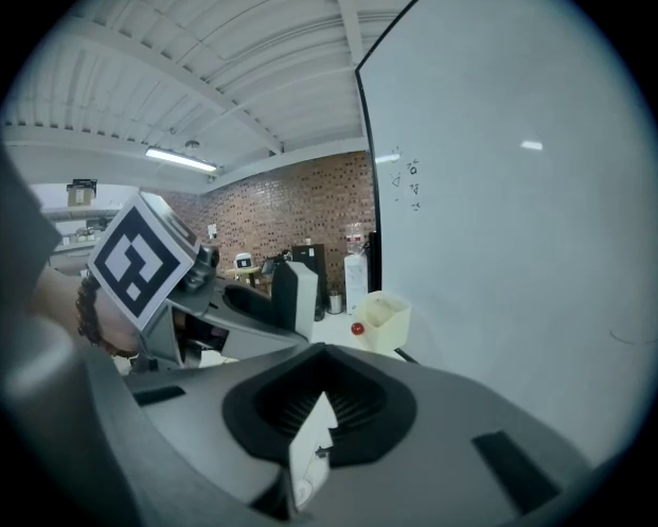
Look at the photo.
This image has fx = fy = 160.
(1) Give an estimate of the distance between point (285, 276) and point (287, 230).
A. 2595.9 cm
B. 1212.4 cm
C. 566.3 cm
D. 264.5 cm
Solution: D.
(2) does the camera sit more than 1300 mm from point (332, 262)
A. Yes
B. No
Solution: A.
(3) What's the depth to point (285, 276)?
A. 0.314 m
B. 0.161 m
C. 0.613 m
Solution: B.
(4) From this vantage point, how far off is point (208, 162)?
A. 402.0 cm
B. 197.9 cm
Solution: B.
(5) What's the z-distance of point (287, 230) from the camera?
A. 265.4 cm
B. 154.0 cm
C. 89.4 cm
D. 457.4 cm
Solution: A.
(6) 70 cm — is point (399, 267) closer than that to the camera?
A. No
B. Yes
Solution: B.
